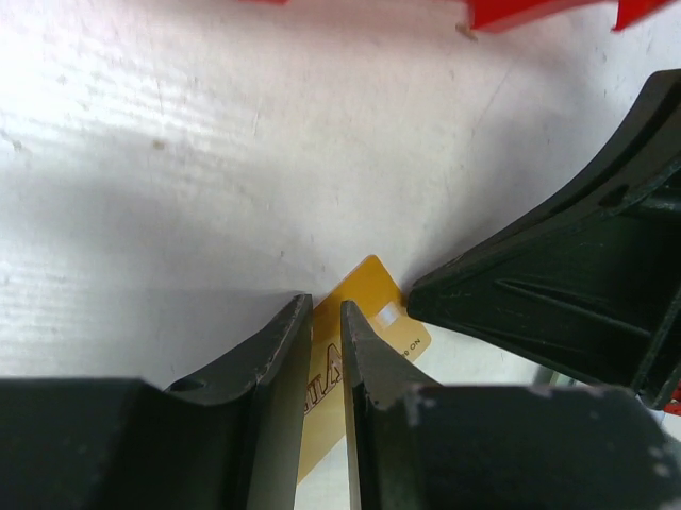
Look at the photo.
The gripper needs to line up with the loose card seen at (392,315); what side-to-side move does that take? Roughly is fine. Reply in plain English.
Probably 3 centimeters to the right.

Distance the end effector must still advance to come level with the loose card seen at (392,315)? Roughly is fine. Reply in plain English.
Approx. 1 centimeter.

